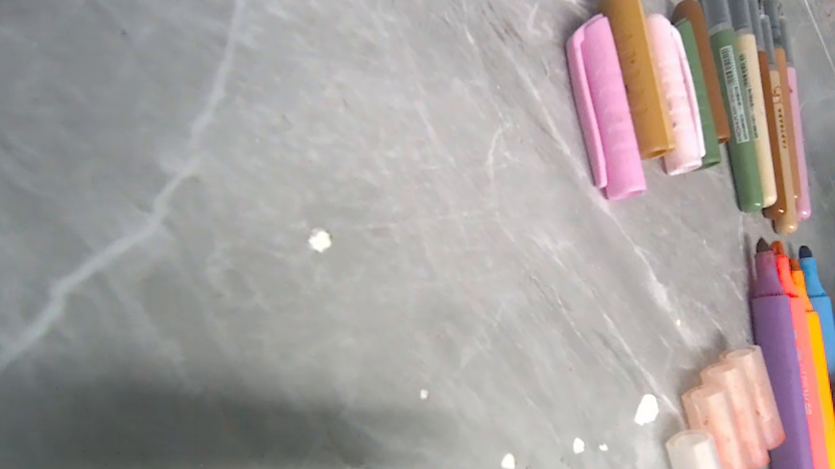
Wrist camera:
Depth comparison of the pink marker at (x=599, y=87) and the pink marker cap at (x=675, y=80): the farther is the pink marker cap.
